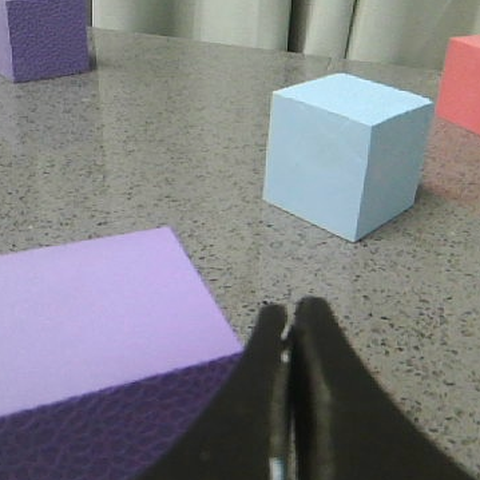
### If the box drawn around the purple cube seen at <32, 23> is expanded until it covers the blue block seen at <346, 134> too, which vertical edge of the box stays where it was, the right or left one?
left

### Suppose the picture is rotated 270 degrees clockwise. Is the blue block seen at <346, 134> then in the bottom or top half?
top

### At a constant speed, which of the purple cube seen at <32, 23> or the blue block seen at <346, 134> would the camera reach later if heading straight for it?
the purple cube

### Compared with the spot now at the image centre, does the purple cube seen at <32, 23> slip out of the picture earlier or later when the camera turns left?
later

